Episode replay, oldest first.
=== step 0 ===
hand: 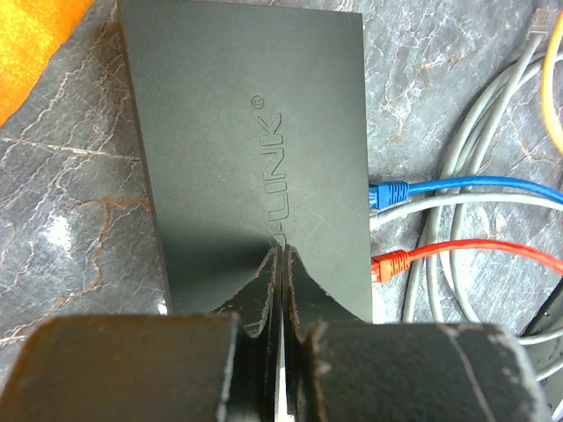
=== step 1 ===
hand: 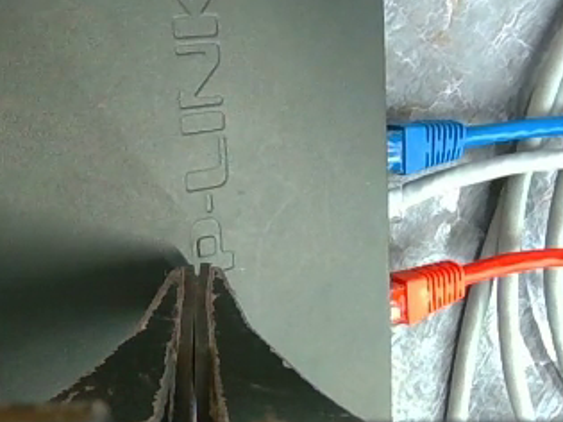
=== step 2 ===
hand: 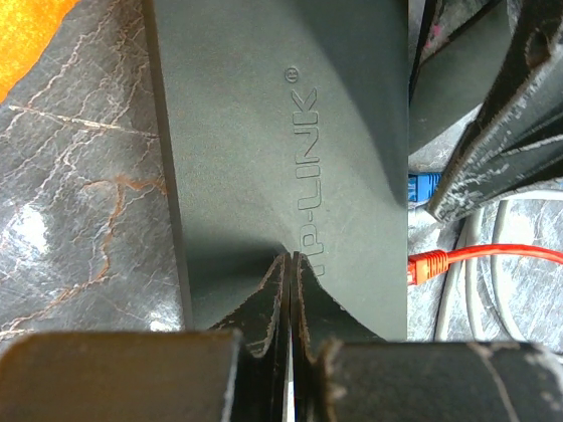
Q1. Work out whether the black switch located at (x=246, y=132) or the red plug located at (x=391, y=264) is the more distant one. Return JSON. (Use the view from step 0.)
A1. {"value": "red plug"}

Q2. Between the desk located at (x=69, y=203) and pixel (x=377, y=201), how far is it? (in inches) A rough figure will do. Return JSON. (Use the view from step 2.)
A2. {"value_in": 5}

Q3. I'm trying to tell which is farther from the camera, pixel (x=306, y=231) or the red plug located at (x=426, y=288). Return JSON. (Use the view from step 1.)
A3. {"value": "red plug located at (x=426, y=288)"}

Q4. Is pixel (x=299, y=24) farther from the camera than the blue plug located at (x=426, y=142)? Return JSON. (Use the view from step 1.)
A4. {"value": false}

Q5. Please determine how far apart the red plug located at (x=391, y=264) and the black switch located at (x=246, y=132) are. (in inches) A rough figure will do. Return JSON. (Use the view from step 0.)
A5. {"value_in": 4}

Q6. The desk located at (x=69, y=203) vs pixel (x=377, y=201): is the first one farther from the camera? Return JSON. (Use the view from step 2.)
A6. {"value": false}

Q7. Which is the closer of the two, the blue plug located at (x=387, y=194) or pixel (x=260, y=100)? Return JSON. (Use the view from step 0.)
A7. {"value": "pixel (x=260, y=100)"}

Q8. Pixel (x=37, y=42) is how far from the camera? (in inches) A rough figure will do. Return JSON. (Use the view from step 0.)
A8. {"value_in": 5}

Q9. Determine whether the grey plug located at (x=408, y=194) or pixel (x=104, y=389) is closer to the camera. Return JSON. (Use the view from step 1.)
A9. {"value": "pixel (x=104, y=389)"}

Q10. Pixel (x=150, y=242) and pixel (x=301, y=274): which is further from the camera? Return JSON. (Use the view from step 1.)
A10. {"value": "pixel (x=301, y=274)"}

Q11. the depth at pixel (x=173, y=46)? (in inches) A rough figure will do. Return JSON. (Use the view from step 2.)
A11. {"value_in": 5}

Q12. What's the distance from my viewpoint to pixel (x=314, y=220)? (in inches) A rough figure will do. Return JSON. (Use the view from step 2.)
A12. {"value_in": 6}

